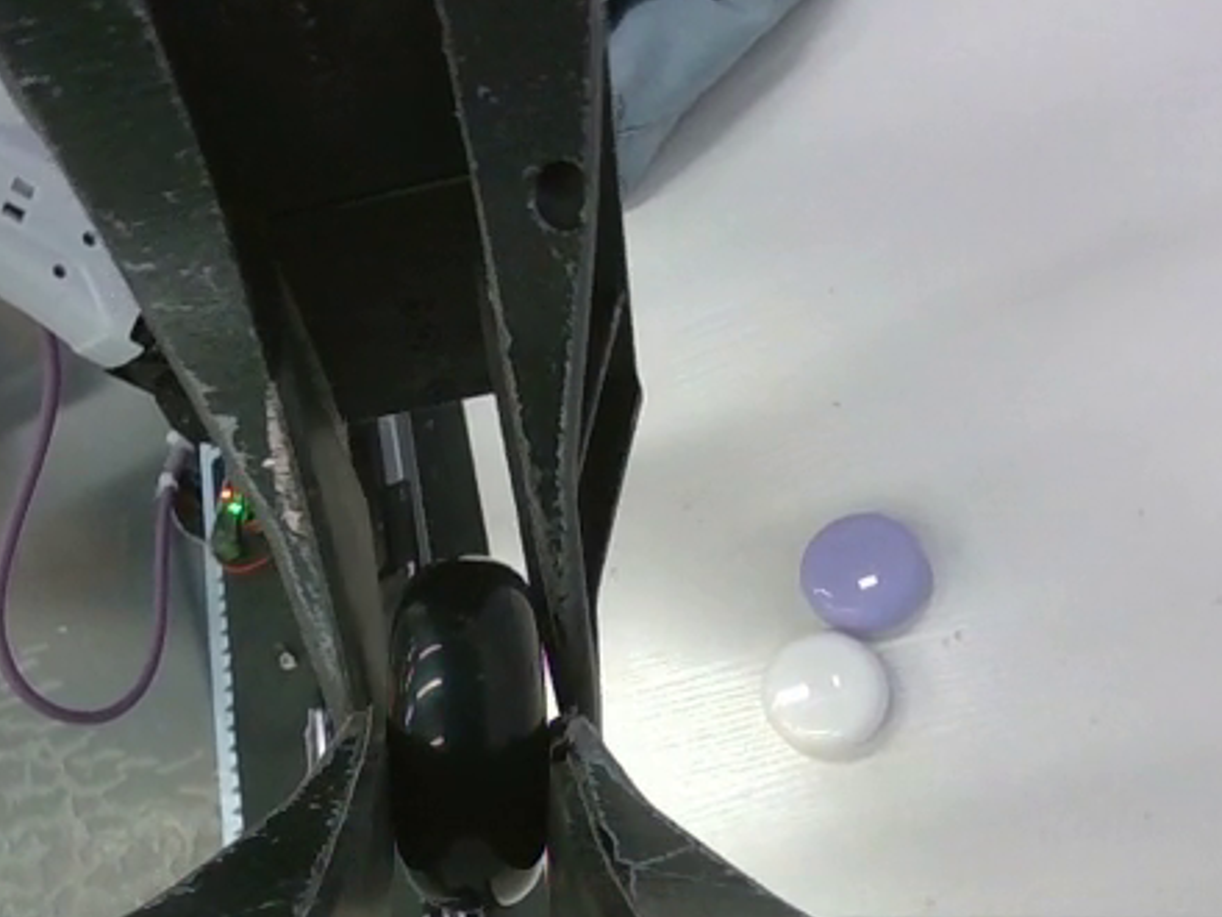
| width of the white disc @ (826, 693) | 4.8 centimetres |
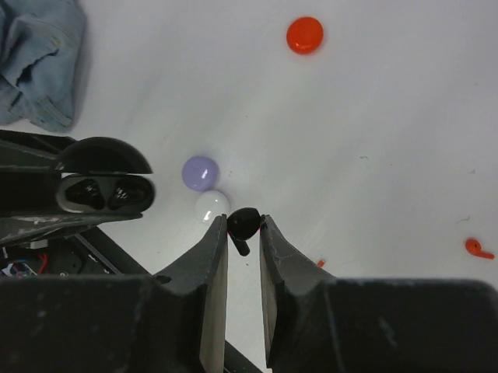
| width of the black earbud @ (244, 221) | 1.4 centimetres |
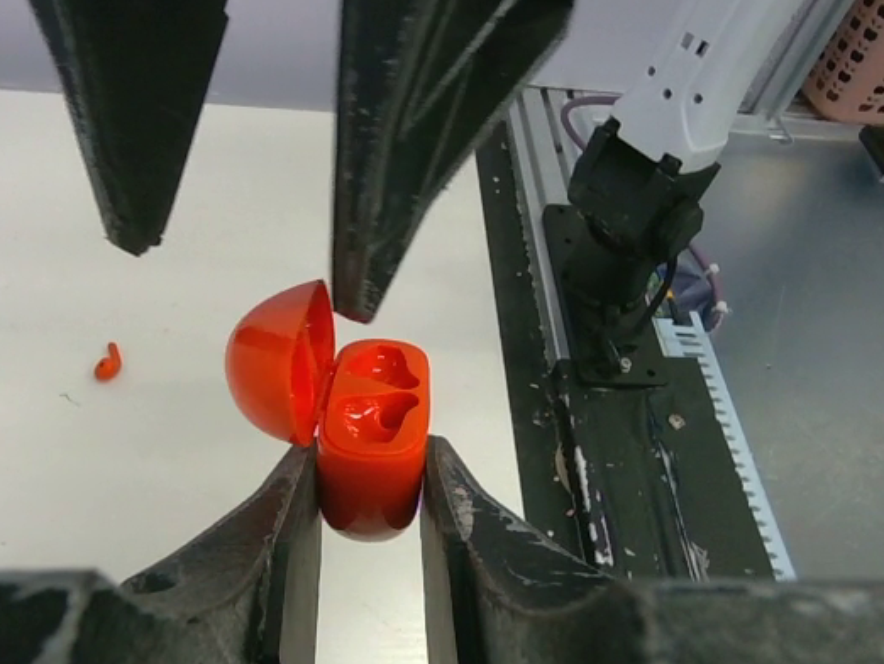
| width of the case lid @ (278, 361) | 2.1 centimetres |
